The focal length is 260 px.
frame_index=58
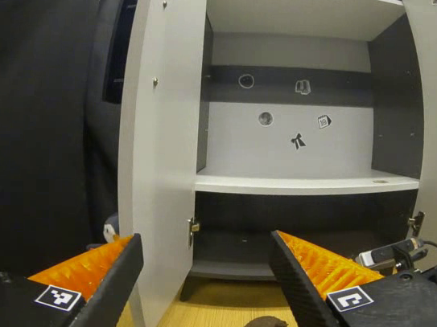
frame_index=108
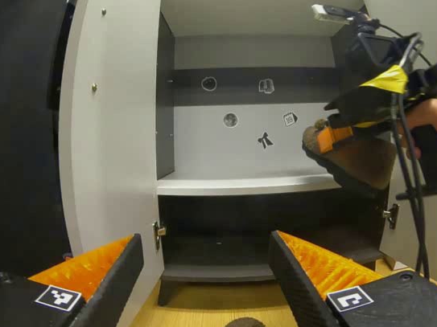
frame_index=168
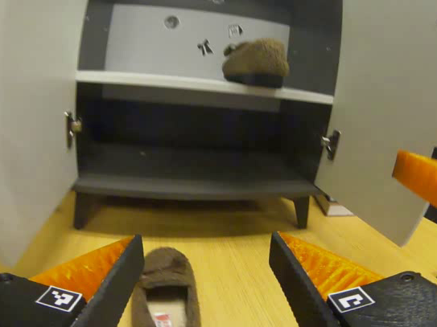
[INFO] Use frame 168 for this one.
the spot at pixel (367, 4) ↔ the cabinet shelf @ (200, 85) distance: 29.6 cm
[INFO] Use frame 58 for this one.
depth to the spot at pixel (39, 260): 66.2 cm
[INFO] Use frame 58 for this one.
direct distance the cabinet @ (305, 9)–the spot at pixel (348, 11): 10.4 cm
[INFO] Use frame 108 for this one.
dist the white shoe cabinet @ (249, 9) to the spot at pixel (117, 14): 37.4 cm
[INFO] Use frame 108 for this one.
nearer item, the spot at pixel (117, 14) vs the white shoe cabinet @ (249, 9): The spot at pixel (117, 14)
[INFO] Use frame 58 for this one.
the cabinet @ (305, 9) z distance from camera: 45.5 cm
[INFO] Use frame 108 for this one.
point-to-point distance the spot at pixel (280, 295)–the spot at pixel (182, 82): 63.8 cm
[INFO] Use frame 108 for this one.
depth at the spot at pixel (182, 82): 65.6 cm
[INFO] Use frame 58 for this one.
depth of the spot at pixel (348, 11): 42.6 cm
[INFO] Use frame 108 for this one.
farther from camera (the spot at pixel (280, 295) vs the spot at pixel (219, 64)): The spot at pixel (219, 64)
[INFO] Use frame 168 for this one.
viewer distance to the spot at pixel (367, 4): 26.5 cm
